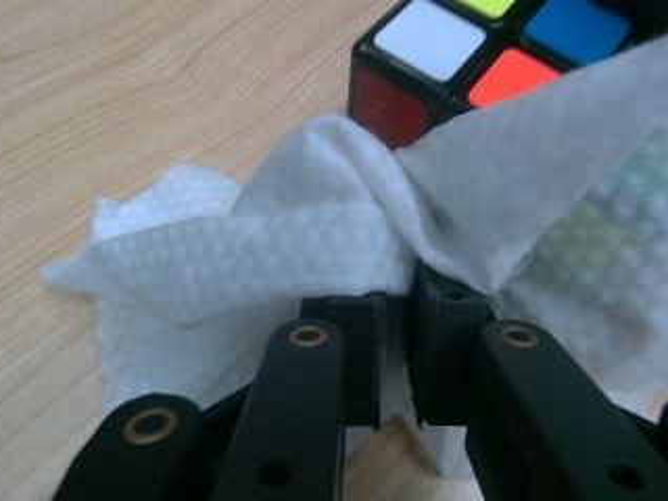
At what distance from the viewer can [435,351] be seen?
6.5 centimetres

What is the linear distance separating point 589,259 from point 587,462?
0.118 feet

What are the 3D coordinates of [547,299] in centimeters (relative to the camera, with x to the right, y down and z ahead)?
(3.5, 0.8, 7.3)

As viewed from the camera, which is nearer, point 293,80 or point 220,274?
point 220,274

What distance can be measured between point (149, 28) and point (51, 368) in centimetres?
11.1

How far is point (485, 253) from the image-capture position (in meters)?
0.066

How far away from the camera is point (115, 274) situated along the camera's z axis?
83 mm

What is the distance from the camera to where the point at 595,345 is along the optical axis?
0.237ft

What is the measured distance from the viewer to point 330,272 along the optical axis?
0.064 meters

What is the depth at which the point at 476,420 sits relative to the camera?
0.063 meters

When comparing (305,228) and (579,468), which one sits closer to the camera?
(579,468)

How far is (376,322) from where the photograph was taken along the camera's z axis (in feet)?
0.210

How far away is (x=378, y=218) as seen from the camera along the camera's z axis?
0.213ft

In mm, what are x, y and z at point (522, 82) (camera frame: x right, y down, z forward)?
(36, -32, 85)

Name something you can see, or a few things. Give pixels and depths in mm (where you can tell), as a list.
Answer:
- cube [428, 42]
- bunched white wipe [341, 241]: 63 mm

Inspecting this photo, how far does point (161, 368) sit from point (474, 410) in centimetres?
6.1

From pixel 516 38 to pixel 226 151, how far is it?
8.1cm

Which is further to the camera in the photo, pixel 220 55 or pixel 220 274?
pixel 220 55
